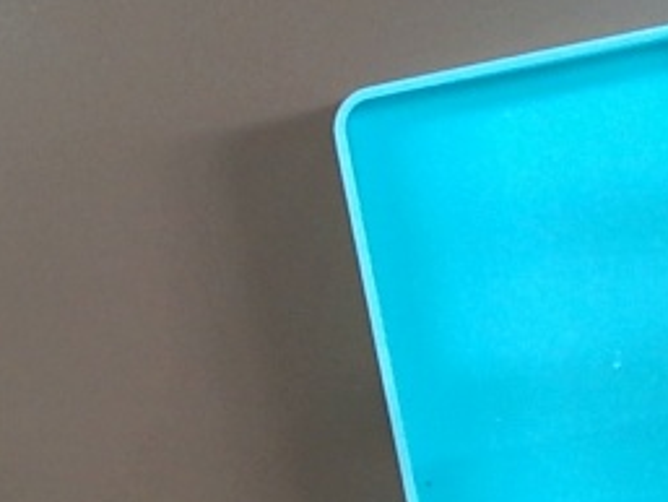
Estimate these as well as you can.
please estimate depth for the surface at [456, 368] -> Approximately 49.7 cm
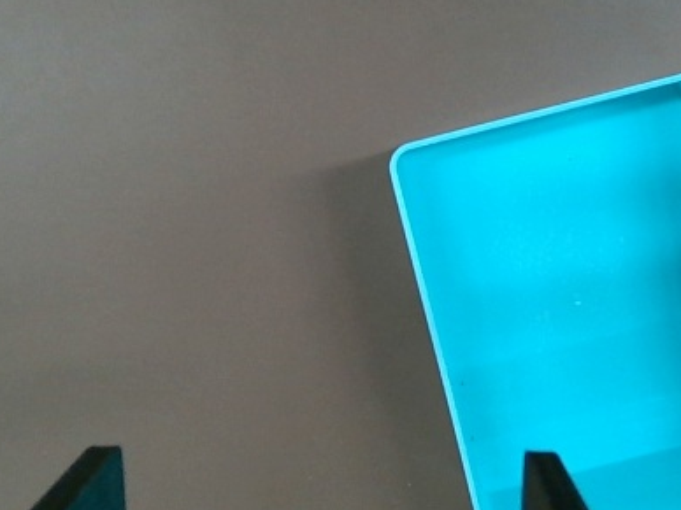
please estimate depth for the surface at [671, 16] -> Approximately 47.9 cm
